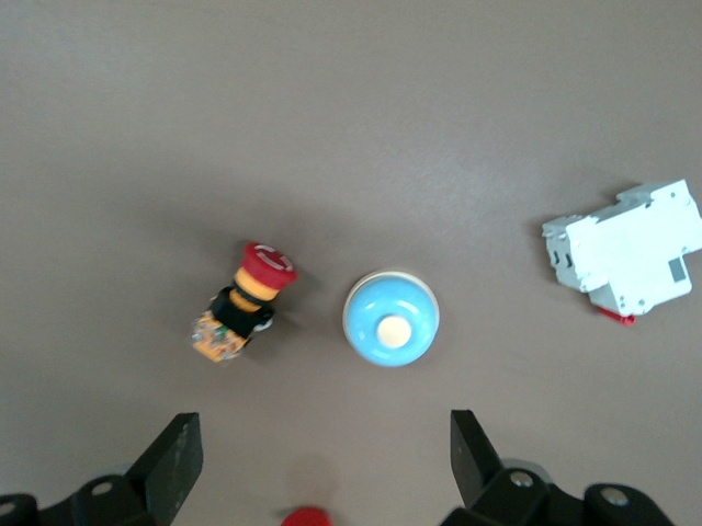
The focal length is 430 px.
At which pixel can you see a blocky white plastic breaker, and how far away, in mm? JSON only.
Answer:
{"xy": [627, 251], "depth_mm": 251}

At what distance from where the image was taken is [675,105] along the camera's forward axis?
272 millimetres

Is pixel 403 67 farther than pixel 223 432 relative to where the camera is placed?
No

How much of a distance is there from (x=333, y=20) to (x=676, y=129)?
0.765 ft

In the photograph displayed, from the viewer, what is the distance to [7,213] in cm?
29.2

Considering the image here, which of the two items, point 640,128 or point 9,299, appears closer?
point 640,128

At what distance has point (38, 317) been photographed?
301 millimetres

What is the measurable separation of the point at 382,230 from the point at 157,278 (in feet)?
0.53

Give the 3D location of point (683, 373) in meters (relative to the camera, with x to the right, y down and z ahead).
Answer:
(0.232, 0.076, 0.295)

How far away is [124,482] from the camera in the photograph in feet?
0.35

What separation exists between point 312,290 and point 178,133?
0.455 ft

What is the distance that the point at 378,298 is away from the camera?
26.3cm

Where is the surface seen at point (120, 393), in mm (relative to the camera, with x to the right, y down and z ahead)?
(-171, 95, 308)

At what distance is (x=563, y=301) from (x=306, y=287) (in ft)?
0.58

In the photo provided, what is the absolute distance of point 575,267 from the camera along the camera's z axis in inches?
10.01

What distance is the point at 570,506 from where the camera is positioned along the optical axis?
10.1cm

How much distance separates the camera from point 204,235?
29.1cm

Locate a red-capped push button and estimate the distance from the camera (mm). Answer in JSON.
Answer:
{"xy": [244, 301], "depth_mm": 269}
